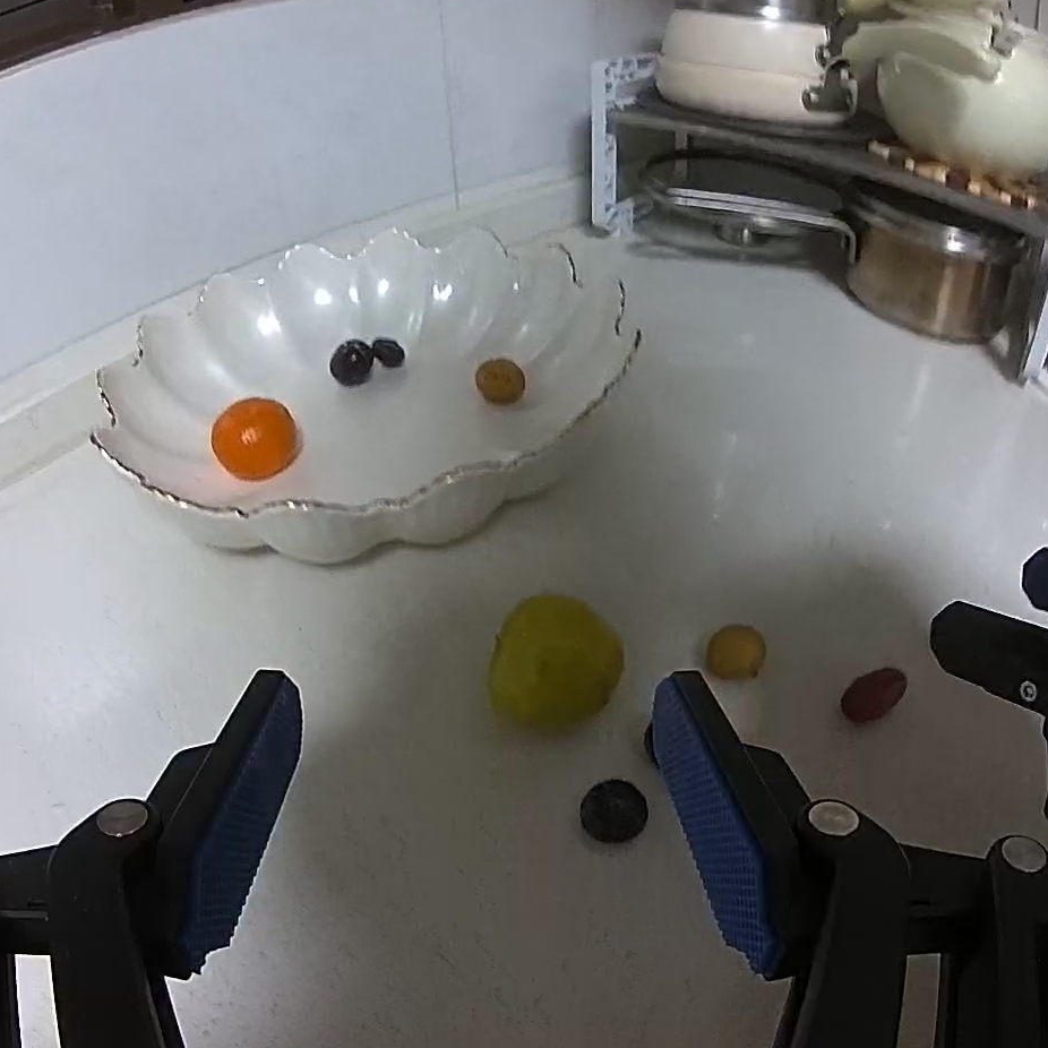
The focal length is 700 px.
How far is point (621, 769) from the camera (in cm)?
22.7
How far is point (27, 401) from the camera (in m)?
0.377
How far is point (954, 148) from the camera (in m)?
0.358
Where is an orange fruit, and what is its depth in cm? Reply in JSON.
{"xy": [255, 443], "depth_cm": 33.4}
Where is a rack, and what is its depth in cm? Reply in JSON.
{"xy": [626, 100], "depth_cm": 50.9}
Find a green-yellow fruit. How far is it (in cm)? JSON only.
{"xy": [556, 662], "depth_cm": 21.7}
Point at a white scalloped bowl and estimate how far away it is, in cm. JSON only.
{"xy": [405, 457], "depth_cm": 35.7}
